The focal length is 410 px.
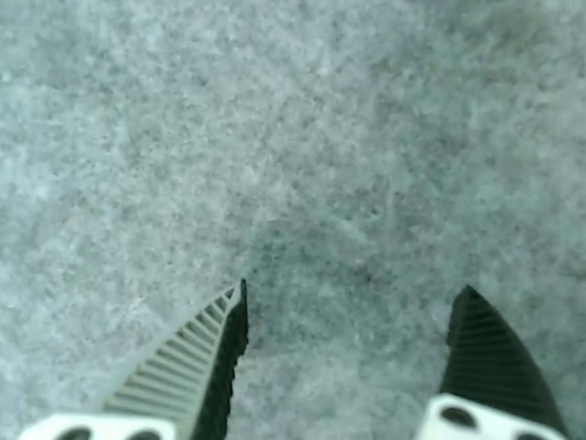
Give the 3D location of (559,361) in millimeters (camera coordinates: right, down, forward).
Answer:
(87, 46, 134)

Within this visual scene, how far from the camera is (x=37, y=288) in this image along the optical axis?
12.1cm

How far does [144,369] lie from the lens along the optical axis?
3.37 inches

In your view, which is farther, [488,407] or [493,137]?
[493,137]

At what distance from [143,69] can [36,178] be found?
0.043m

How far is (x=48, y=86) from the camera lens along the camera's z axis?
113mm

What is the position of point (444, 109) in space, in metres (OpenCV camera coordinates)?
(0.044, -0.032, 0.120)

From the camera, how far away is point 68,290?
4.80 inches

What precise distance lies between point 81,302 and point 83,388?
2.7 centimetres

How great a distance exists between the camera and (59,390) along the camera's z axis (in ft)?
0.414

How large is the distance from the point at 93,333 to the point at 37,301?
0.73 inches

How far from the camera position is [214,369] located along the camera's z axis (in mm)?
86

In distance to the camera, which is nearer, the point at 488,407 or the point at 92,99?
the point at 488,407

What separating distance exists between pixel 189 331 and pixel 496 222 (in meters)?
0.094

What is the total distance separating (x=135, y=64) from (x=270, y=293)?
75 millimetres

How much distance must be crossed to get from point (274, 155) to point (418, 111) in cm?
4.3

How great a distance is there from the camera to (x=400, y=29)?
0.116 metres

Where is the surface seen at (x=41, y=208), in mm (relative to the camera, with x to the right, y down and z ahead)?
(-71, -3, 118)

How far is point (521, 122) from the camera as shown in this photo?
0.122 m

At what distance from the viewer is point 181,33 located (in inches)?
4.44
